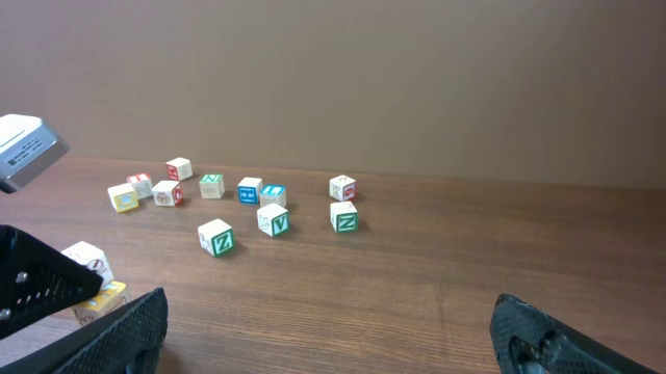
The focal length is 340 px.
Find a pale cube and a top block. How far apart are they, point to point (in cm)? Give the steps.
Pale cube: at (272, 214), depth ≈ 44.2 cm
Top block: at (343, 185), depth ≈ 52.4 cm
Offset across the image ≈ 10.4 cm
Depth offset = 52.4 - 44.2 = 8.2 cm
Total distance = √(offset across the image² + depth offset²) = √(10.4² + 8.2²) = 13.2 cm
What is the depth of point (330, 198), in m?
0.546
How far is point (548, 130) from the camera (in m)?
0.562
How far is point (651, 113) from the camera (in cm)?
53.0
